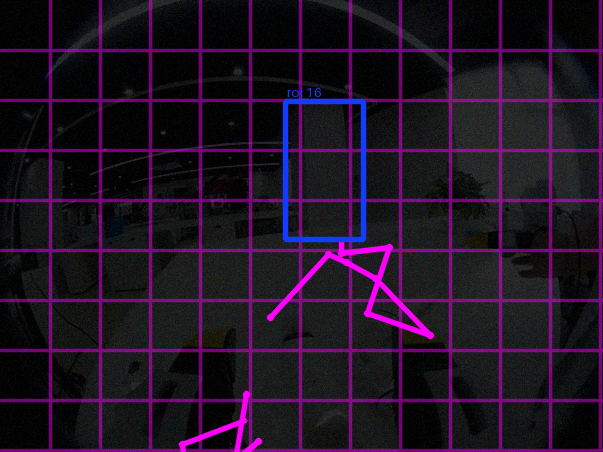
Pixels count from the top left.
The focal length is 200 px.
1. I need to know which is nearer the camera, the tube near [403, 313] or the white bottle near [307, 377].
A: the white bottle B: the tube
A
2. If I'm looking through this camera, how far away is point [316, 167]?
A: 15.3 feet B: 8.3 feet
B
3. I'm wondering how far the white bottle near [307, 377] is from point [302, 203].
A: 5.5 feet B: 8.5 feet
B
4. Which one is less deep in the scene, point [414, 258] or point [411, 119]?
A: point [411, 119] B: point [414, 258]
B
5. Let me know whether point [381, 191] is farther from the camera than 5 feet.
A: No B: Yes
B
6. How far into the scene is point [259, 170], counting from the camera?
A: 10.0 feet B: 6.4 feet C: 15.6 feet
C
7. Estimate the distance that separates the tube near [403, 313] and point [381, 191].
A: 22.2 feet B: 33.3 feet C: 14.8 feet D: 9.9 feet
D
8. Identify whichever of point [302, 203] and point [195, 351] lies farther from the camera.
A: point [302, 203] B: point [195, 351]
A
